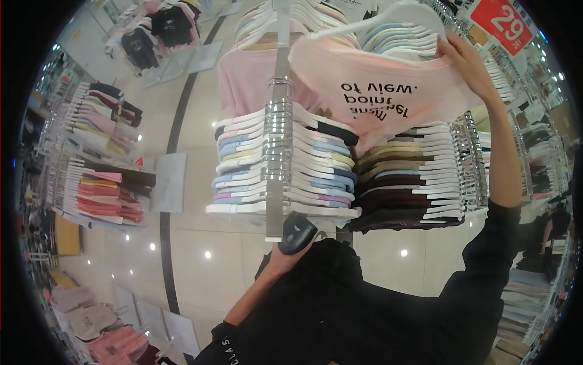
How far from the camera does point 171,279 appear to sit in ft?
4.391

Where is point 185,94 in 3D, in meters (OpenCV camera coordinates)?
(-1.385, -1.165, 1.745)

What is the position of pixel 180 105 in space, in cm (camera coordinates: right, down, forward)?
(-142.6, -102.0, 173.1)

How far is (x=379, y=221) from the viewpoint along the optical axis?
521 millimetres

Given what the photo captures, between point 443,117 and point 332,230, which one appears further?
point 332,230

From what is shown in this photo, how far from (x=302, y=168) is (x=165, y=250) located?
5.703 ft

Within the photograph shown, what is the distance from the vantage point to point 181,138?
159.5 centimetres

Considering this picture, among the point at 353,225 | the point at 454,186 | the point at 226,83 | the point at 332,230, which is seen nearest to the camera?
the point at 454,186

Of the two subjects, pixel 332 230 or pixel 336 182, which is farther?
pixel 332 230

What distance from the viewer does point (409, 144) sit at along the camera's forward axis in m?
0.468

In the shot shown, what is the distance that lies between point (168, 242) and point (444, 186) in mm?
2040

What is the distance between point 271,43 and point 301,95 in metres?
0.230

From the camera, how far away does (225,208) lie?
0.450m

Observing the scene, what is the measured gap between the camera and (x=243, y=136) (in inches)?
18.25

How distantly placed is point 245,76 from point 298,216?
0.429m

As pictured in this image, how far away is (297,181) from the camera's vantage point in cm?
40.6

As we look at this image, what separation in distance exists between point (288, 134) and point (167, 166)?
5.806 ft

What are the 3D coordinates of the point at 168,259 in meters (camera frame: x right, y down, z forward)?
(-1.245, 0.645, 1.370)

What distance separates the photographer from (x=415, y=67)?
0.242 meters

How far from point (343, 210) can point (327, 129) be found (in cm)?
22.5

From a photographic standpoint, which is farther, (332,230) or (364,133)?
(332,230)

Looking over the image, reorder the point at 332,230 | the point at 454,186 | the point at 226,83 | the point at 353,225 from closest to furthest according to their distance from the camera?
the point at 454,186 → the point at 226,83 → the point at 353,225 → the point at 332,230

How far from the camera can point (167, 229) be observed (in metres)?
1.485
